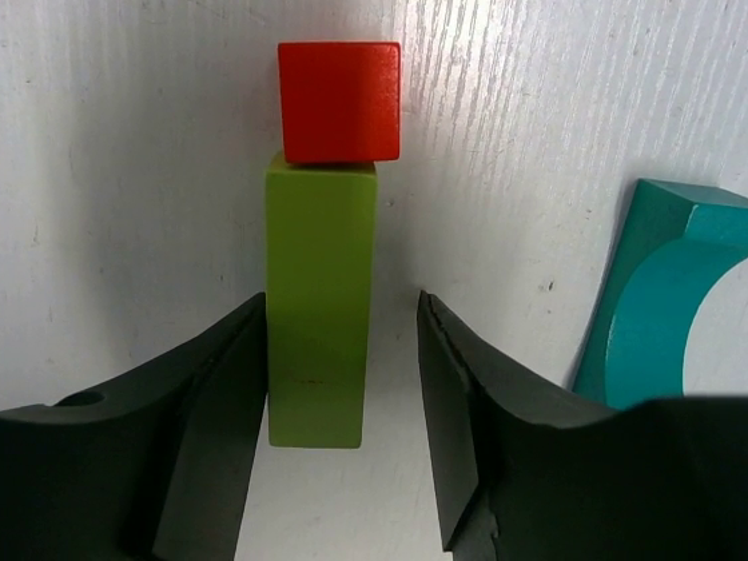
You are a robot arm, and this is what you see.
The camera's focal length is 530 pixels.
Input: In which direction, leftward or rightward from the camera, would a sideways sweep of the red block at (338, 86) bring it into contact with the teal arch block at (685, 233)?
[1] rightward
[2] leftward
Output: [1]
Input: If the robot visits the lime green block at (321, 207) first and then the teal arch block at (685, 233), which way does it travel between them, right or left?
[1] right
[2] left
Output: [1]
